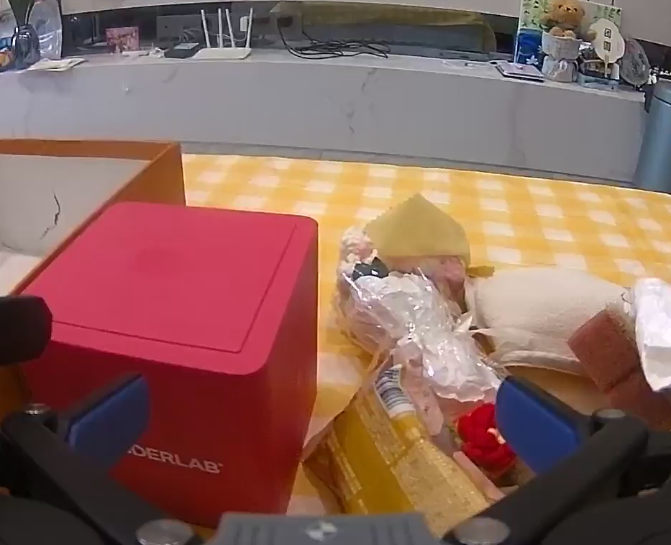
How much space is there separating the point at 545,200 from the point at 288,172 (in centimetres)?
28.8

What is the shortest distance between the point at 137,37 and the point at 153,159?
1.939m

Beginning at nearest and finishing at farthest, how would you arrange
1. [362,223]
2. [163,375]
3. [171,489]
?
1. [163,375]
2. [171,489]
3. [362,223]

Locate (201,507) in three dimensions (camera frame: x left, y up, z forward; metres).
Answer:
(0.061, -0.109, 0.227)

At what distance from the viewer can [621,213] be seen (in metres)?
0.540

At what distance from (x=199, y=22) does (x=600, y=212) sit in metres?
1.769

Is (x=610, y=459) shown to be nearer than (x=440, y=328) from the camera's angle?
Yes

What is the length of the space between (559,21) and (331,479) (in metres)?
1.818

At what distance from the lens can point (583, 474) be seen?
67mm

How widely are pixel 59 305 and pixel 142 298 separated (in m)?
0.037

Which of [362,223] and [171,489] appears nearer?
[171,489]

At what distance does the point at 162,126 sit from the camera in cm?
184.6

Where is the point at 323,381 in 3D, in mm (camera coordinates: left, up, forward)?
(7, -68, 332)

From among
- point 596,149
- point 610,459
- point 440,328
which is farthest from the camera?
point 596,149

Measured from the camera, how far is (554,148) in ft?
5.477

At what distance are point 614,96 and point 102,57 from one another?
1888mm

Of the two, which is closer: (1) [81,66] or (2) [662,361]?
(2) [662,361]

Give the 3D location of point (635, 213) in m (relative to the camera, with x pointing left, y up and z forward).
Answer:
(-0.339, 0.064, 0.541)

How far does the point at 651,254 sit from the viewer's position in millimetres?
465

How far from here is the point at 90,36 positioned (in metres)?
1.957

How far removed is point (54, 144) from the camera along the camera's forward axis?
14.82 inches

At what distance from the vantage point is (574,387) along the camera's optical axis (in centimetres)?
31.8

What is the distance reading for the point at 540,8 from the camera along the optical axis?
1.633 metres
